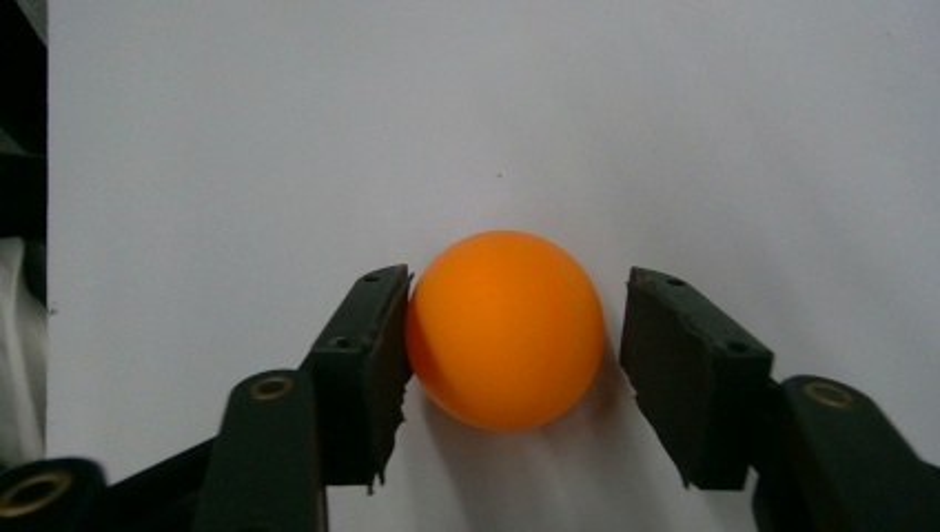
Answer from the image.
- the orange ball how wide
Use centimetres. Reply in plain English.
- Edge to edge, the orange ball spans 3.5 cm.
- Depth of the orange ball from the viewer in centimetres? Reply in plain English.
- Looking through the camera, the orange ball is about 8.1 cm away.
